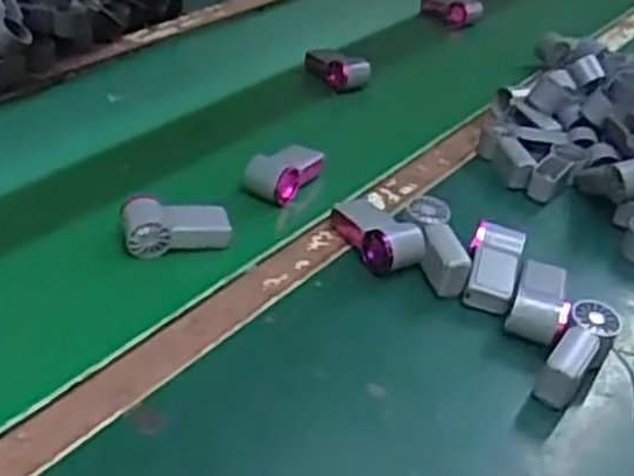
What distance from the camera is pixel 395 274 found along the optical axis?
0.72 m

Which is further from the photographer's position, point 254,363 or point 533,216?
point 533,216

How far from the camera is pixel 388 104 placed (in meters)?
1.42

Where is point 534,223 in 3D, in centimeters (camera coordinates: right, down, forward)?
(22.3, -1.5, 86.5)

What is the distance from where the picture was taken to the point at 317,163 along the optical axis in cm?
84.0

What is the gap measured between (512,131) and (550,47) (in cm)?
33.7

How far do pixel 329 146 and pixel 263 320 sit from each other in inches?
31.56

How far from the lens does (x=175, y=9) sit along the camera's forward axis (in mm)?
1165

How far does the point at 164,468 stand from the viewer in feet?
1.73

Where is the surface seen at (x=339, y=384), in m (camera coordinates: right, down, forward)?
(0.017, 0.107, 0.614)

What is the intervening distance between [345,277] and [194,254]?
13.6 centimetres

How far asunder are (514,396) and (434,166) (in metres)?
0.34

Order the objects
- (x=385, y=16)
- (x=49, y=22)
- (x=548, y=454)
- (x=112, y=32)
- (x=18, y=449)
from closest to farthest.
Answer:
(x=18, y=449)
(x=548, y=454)
(x=49, y=22)
(x=112, y=32)
(x=385, y=16)

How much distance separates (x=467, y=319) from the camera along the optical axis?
0.71m

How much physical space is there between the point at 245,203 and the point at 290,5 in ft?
1.98

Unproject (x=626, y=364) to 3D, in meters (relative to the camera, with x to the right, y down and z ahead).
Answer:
(0.253, 0.103, 0.693)

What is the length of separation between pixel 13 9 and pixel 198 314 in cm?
51.1

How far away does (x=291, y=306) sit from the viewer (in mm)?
677

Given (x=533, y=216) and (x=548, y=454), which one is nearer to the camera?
(x=548, y=454)

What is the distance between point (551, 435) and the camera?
62.2cm

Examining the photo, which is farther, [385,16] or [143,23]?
[385,16]

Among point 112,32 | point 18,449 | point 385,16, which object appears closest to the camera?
point 18,449

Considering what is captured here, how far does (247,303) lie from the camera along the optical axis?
0.68 meters
